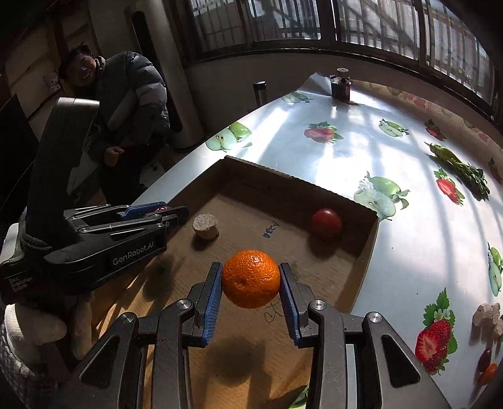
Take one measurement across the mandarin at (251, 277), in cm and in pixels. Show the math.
Actual size ~ 3.5 cm
Edge pixels: (251, 249), (251, 308)
Size in the image = 308 - 249 = 59 px
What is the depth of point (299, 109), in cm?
39.4
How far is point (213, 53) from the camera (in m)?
1.260
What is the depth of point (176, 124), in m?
1.519
